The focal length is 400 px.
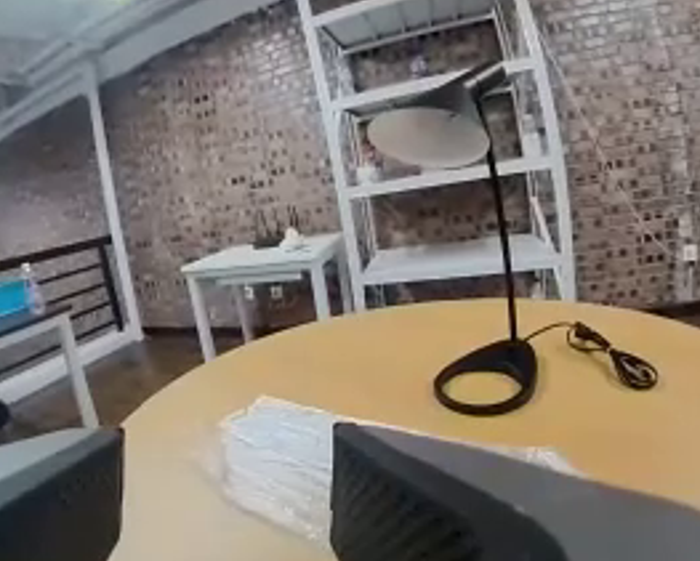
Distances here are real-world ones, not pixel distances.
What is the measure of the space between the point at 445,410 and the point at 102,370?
2821mm

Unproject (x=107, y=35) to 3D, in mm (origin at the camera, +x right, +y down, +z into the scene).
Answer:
(-1738, -1841, 2276)

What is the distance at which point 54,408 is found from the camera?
6.742 ft

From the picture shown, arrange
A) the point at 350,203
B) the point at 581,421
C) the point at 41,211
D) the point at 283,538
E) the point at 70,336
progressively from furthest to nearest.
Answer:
the point at 41,211 > the point at 350,203 > the point at 70,336 > the point at 581,421 > the point at 283,538

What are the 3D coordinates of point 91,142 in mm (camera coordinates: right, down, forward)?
(-2234, -1200, 2889)

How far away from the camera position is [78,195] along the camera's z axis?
306.4 centimetres

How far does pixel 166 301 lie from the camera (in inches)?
124.78

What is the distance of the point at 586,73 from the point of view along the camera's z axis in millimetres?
2053

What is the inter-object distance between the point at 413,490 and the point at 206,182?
300.5cm

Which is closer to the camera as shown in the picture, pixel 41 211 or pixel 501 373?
pixel 501 373

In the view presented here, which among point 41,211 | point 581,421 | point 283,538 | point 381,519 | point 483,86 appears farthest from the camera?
point 41,211

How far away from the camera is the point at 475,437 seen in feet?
1.670

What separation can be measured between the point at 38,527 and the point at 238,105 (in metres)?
2.890

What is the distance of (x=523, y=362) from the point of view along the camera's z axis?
63.5 cm

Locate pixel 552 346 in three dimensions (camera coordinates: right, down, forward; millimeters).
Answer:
(345, 116, 695)

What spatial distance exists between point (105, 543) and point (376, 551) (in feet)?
0.236

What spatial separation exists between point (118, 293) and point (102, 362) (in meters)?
0.667

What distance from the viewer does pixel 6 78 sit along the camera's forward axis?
2.470 metres

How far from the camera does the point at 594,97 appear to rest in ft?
6.818

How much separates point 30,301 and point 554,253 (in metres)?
2.376

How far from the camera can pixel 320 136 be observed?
2495 millimetres

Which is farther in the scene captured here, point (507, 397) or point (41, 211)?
point (41, 211)
